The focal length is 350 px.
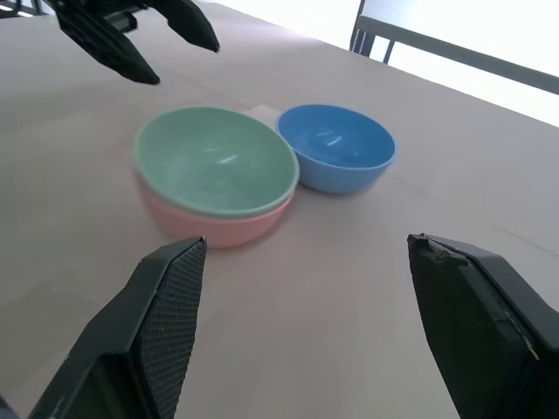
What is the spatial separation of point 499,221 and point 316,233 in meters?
0.229

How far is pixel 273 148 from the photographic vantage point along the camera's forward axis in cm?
32.3

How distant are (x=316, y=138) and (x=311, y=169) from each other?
3.69 inches

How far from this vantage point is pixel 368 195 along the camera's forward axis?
384 millimetres

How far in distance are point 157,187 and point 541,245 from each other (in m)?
0.402

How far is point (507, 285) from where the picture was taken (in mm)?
67

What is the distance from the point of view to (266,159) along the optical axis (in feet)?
1.067

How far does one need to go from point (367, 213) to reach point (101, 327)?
329mm

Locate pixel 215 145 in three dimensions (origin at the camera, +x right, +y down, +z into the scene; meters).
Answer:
(-0.058, -0.062, 0.335)

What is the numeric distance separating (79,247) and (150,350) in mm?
254

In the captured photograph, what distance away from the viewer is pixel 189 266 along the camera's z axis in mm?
88

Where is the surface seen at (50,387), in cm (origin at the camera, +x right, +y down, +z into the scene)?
(-3.5, 2.8, 5.3)

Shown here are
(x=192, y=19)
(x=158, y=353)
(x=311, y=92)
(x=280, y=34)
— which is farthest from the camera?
(x=280, y=34)

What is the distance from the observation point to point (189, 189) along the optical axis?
0.312 metres

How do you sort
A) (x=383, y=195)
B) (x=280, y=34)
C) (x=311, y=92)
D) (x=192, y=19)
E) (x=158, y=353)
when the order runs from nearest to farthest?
(x=158, y=353) → (x=192, y=19) → (x=383, y=195) → (x=311, y=92) → (x=280, y=34)

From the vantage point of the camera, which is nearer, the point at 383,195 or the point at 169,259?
the point at 169,259

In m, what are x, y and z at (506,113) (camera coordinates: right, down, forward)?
(0.450, -0.188, 0.664)

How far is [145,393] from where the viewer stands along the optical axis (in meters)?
0.061

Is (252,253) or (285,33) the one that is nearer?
(252,253)

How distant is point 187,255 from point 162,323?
0.021 m

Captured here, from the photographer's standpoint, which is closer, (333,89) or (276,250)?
(276,250)

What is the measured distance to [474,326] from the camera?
0.221ft

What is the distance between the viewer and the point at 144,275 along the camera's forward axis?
0.241ft
